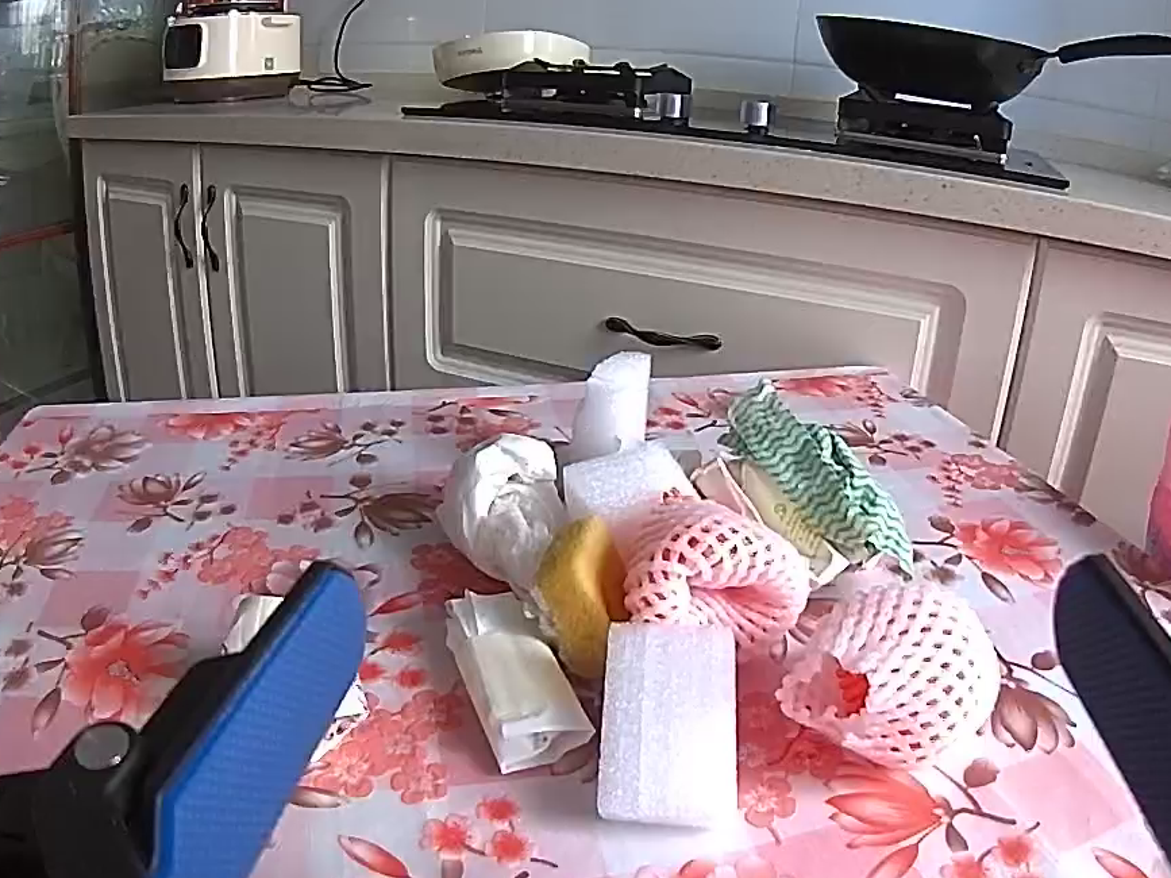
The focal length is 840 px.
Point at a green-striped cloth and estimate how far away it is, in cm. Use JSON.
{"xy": [808, 461], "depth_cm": 45.0}
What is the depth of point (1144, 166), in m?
1.171
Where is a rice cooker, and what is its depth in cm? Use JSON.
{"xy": [230, 46], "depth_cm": 126.3}
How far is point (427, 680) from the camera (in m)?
0.355
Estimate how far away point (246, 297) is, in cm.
109.1
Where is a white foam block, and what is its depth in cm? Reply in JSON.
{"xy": [673, 681], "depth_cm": 30.9}
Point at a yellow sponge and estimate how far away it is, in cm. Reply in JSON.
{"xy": [582, 570], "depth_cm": 35.2}
